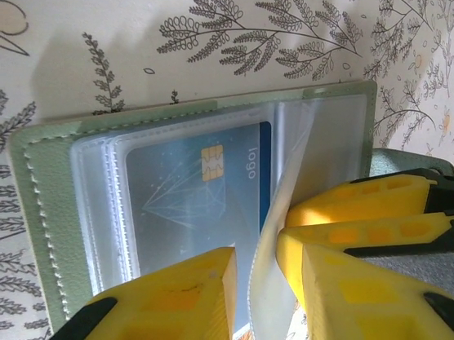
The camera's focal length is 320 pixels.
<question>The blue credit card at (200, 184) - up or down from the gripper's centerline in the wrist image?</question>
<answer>Up.</answer>
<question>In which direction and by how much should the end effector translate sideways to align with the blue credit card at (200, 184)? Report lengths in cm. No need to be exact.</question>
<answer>Left 2 centimetres.</answer>
